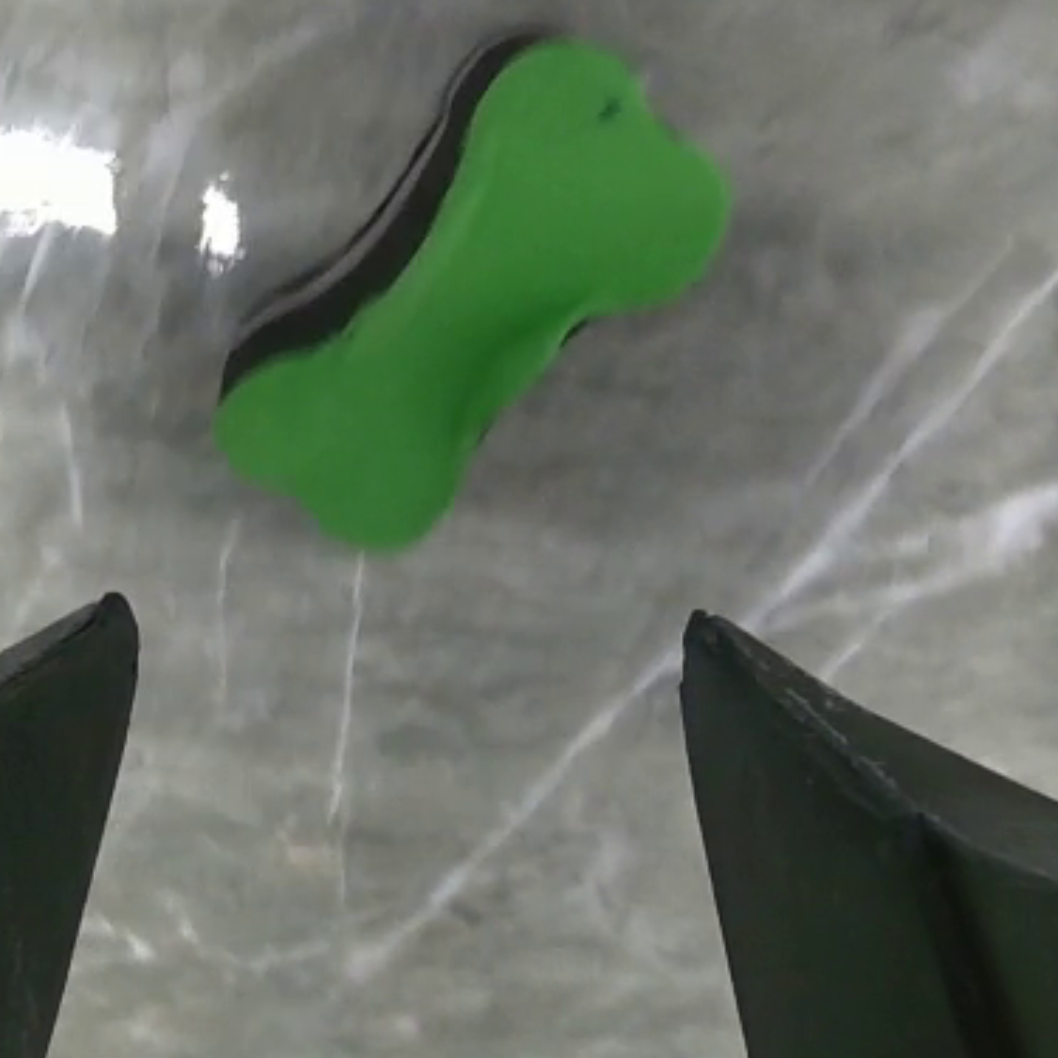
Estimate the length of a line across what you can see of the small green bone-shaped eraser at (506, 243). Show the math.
Physical size ≈ 7.1 cm
Endpoints: (264, 486), (645, 105)
Apparent size = sqrt((645 - 264)^2 + (486 - 105)^2) = 539 px
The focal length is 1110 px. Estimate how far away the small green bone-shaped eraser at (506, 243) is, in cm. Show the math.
Distance = focal length * physical size / apparent size = 1110 * 7.1 / 539 = 14.6 cm
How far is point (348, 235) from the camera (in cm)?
15.8
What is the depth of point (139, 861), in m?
0.222
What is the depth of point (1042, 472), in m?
0.185
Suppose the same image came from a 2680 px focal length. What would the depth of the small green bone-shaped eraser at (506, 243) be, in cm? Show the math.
Distance = focal length * physical size / apparent size = 2680 * 7.1 / 539 = 35.3 cm
